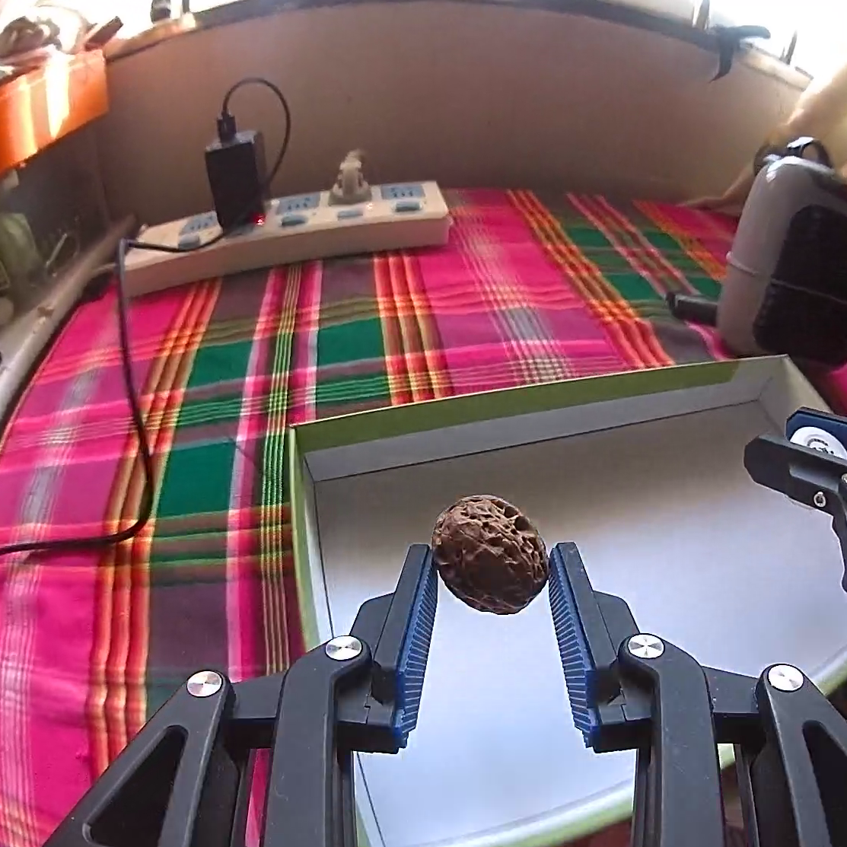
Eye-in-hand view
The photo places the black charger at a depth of 251 mm.
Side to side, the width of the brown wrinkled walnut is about 30 mm.
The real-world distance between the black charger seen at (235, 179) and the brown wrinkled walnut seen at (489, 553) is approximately 308 mm.
